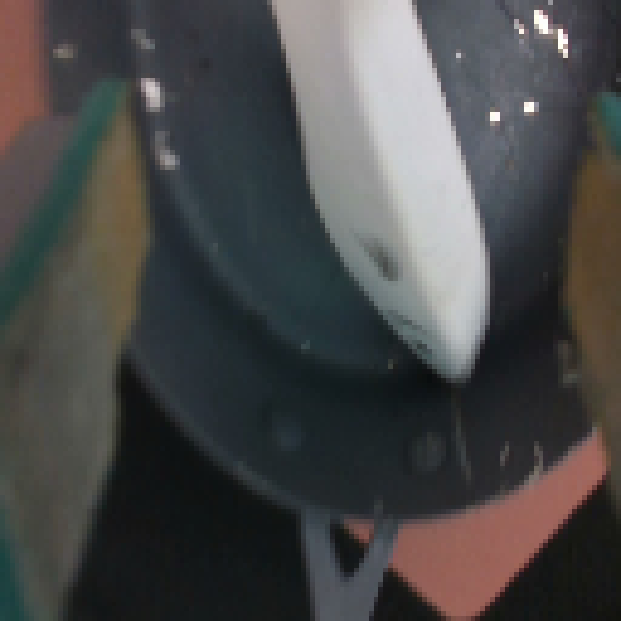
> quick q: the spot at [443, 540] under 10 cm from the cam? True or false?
False.
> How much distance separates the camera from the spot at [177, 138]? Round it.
16 cm.
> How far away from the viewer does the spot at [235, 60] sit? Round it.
16 cm.
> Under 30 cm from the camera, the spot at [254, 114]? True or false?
True.
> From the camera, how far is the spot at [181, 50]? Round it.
16 cm.
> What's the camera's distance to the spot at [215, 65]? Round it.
16 cm.
